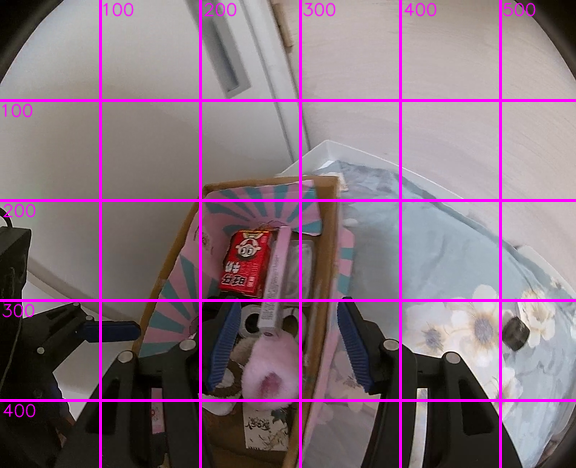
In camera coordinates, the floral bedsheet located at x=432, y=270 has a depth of 8 in.
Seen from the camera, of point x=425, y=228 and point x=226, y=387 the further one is point x=425, y=228.
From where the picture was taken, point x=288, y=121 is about 13 in away.
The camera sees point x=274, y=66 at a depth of 10 in.
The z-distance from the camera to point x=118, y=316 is 12 in.
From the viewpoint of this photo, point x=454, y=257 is 8 in away.
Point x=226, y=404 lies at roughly 6 in from the camera.
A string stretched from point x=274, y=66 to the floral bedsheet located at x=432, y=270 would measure 14 in.
